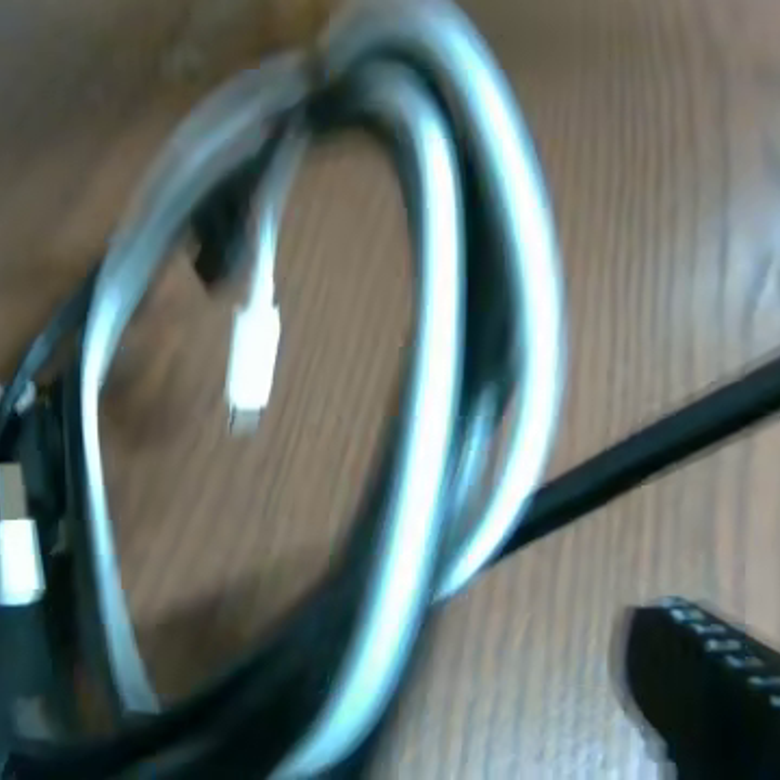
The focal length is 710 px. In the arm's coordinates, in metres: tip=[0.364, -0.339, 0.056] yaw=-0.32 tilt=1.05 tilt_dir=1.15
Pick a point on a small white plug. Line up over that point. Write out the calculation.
Small white plug: at (254, 356)
Spot straight below the gripper: (276, 713)
Error right in the image ≈ -0.011 m
Error up in the image ≈ 0.087 m
Image right, in the arm's axes = (cos(yaw), sin(yaw)) = (cos(-0.32), sin(-0.32)) = (0.949, -0.315)
Image up, in the arm's axes = (-sin(yaw), cos(yaw)) = (0.315, 0.949)
Move = error right × image right + error up × image up = -0.011 × (0.949, -0.315) + 0.087 × (0.315, 0.949) = (0.017, 0.086) m
Goal = tip + move = (0.364, -0.339) + (0.017, 0.086) = (0.381, -0.253) m
Length of the move = √(0.017² + 0.086²) = 0.088 m
Lined up before the move (within 0.02 m)? 0.088 ≥ 0.02, so no
